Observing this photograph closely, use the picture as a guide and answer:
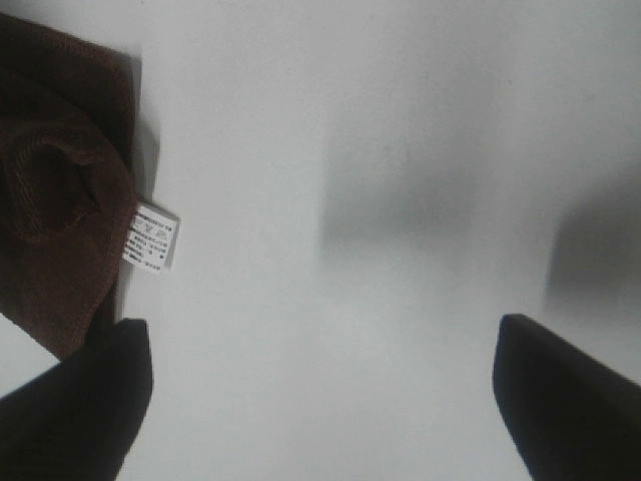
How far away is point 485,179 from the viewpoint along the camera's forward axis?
15.6cm

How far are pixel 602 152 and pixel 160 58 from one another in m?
0.156

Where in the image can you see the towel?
(60, 200)

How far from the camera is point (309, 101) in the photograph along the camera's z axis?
17.3cm

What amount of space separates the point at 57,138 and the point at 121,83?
1.30 inches

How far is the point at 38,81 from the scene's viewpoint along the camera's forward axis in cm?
21.9

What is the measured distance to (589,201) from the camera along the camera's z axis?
14.5 centimetres

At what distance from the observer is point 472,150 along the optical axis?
15.5 centimetres

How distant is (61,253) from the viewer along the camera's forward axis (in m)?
0.227

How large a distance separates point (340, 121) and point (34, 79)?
14.3 centimetres

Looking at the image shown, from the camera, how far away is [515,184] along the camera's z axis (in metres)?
0.153

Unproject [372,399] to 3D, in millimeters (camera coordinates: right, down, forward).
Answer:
(20, 67, 192)

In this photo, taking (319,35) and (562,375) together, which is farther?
(319,35)

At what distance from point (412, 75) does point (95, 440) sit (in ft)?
0.420

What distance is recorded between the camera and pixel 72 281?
0.752 ft

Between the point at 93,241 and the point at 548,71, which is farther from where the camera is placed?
the point at 93,241

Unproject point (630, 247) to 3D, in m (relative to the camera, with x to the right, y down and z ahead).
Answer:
(0.088, 0.007, 0.144)
